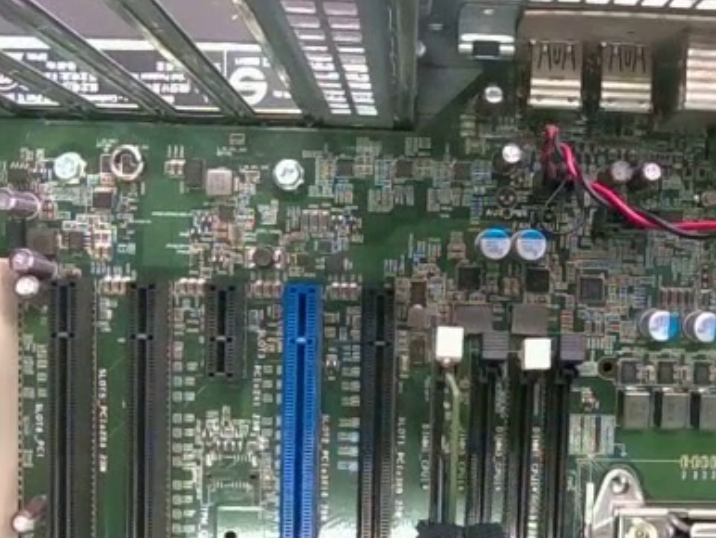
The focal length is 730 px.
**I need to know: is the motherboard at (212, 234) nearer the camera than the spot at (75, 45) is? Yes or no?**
no

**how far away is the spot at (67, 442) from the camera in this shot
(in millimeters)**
202

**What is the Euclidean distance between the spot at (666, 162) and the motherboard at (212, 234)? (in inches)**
5.0

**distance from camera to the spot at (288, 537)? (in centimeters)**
19.9

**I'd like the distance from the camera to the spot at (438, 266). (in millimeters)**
200

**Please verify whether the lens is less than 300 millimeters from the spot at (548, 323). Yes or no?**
yes

